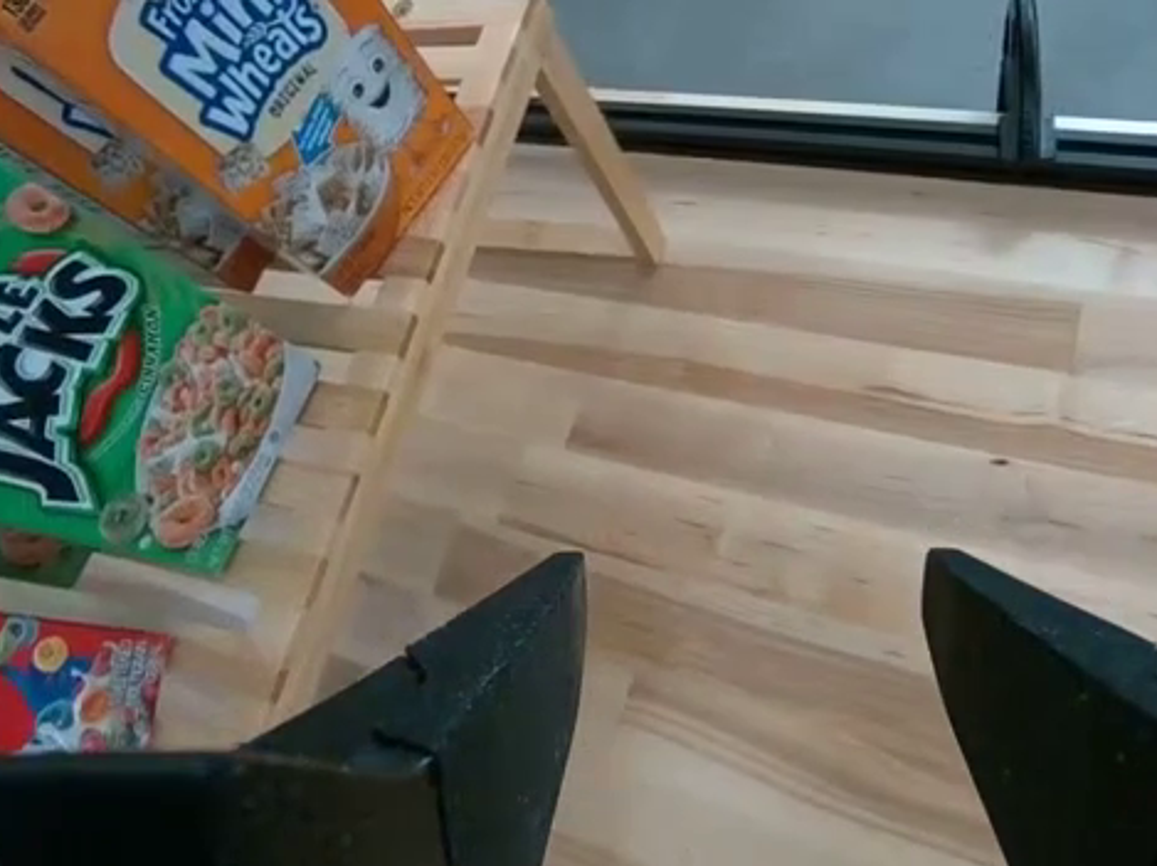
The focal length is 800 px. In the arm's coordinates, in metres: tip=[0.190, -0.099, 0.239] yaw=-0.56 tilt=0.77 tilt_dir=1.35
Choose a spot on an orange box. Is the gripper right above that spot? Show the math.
Orange box: at (282, 94)
Spot straight below the gripper: (902, 693)
Error right in the picture ≈ -0.132 m
Error up in the picture ≈ 0.141 m
Picture right, in the arm's axes = (cos(yaw), sin(yaw)) = (cos(-0.56), sin(-0.56)) = (0.847, -0.531)
Picture up, in the arm's axes = (-sin(yaw), cos(yaw)) = (0.531, 0.847)
Move = error right * picture right + error up * picture up = -0.132 * (0.847, -0.531) + 0.141 * (0.531, 0.847) = (-0.037, 0.190) m
Goal = tip + move = (0.190, -0.099) + (-0.037, 0.190) = (0.153, 0.091) m
Length of the move = sqrt((-0.037)^2 + 0.190^2) = 0.194 m
Lined up (within 0.02 m)? 0.194 >= 0.02, so no
